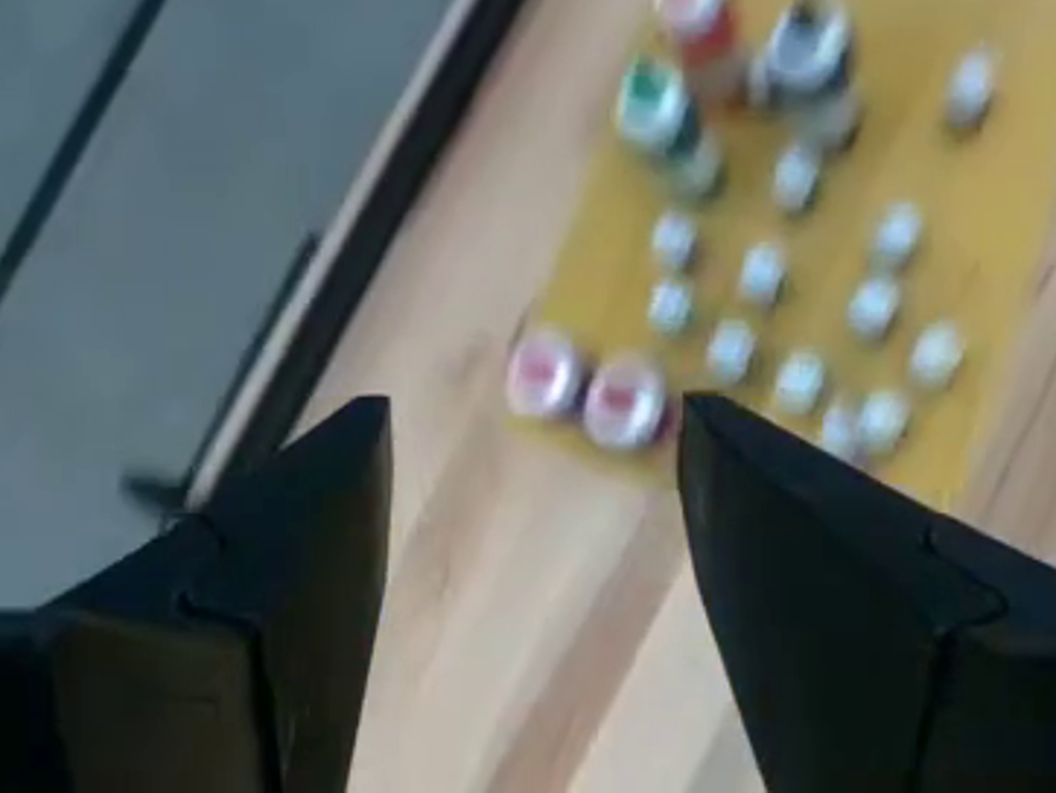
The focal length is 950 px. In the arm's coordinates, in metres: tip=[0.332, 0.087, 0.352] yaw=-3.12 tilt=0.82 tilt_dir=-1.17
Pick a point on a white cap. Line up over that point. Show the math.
White cap: at (628, 400)
Where the gripper would land: (790, 612)
Offset right in the picture ≈ -0.043 m
Offset up in the picture ≈ 0.074 m
Picture right, in the arm's axes = (cos(yaw), sin(yaw)) = (cos(-3.12), sin(-3.12)) = (-1.000, -0.022)
Picture up, in the arm's axes = (-sin(yaw), cos(yaw)) = (0.022, -1.000)
Move = offset right × picture right + offset up × picture up = -0.043 × (-1.000, -0.022) + 0.074 × (0.022, -1.000) = (0.045, -0.073) m
New position = tip + move = (0.332, 0.087) + (0.045, -0.073) = (0.377, 0.014) m
Distance to move = √(0.045² + (-0.073)²) = 0.086 m
Already lined up (within 0.02 m)? 0.086 ≥ 0.02, so no
